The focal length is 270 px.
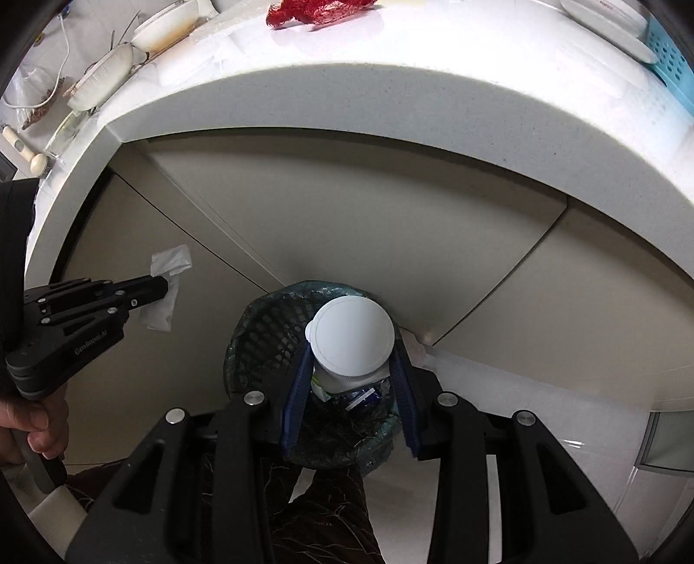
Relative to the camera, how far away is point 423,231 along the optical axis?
0.203 meters

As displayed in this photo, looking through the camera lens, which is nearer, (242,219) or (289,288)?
(242,219)

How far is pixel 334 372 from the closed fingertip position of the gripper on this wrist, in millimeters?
26

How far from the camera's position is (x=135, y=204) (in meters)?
0.257

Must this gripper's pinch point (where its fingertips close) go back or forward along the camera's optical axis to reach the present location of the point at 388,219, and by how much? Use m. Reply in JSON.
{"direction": "forward", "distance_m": 0.078}

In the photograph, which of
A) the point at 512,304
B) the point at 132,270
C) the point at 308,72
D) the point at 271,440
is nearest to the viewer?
the point at 271,440

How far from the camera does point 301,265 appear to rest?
1.482ft

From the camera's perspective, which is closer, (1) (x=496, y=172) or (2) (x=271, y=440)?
(2) (x=271, y=440)

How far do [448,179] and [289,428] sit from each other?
0.471ft

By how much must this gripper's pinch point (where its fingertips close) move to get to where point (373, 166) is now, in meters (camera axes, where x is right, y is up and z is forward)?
(0.012, 0.108, 0.025)

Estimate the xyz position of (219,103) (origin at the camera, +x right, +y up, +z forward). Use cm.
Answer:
(-7.5, 10.0, 11.0)

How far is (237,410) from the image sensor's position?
0.220 feet

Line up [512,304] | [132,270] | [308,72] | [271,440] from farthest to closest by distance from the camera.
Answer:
[132,270] → [512,304] → [308,72] → [271,440]

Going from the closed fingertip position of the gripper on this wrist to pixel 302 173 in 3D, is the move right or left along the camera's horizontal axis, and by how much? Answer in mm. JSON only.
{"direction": "left", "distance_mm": 40}

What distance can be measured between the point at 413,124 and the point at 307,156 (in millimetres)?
97

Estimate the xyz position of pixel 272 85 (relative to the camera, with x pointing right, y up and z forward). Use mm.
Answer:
(-36, 89, 93)

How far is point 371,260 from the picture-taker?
0.302 m

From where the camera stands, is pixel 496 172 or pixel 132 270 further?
pixel 132 270

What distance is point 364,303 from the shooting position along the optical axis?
0.117m

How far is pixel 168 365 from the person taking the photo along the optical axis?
391 mm

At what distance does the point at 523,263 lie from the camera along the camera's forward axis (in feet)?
0.583

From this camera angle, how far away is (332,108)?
9.8 centimetres

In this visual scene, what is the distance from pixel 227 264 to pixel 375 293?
0.968 feet

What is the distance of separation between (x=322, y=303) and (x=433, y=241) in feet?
0.823

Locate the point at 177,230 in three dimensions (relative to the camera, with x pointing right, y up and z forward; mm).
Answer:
(-272, 81, 343)

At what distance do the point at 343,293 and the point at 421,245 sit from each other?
185 millimetres

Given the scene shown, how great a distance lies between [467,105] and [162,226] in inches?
15.84
